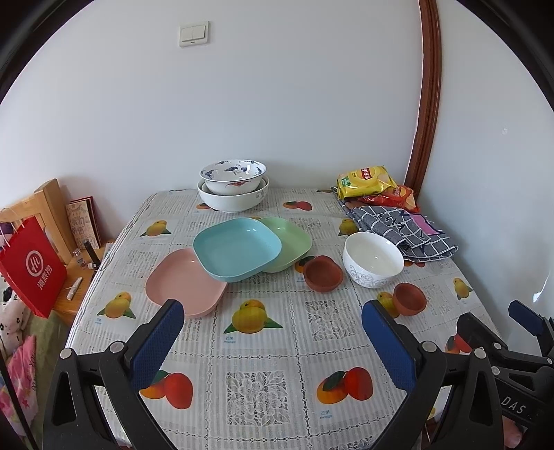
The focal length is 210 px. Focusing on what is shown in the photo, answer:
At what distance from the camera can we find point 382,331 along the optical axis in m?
0.08

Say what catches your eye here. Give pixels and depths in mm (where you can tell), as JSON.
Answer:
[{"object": "green plate", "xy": [290, 242], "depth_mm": 462}, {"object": "pink plate", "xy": [184, 281], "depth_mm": 357}, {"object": "folded checked cloth", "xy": [403, 228], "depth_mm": 485}, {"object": "table", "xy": [263, 377], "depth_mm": 241}, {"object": "red paper bag", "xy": [33, 267]}, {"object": "blue-patterned bowl", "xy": [233, 175]}]

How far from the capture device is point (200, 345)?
0.887 feet

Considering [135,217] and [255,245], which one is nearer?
[255,245]

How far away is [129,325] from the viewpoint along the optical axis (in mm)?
274

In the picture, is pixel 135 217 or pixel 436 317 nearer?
pixel 436 317

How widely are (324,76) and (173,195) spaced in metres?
0.62

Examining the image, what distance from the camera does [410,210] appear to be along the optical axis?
544 millimetres

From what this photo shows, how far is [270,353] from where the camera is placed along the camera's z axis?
0.886 ft

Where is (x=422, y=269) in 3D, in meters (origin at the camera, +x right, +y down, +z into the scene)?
(0.352, 0.068, 0.410)

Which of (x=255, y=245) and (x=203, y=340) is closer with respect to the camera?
(x=203, y=340)

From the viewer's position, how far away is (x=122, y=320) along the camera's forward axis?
278 mm

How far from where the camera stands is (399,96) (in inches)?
20.72

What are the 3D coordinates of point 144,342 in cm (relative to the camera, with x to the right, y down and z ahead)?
(-5.1, 4.0, 6.7)

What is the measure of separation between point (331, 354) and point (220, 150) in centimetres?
61.5

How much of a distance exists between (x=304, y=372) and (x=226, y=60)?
2.476 feet

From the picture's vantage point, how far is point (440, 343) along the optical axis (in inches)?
10.19

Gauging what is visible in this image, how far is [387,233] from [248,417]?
425 millimetres
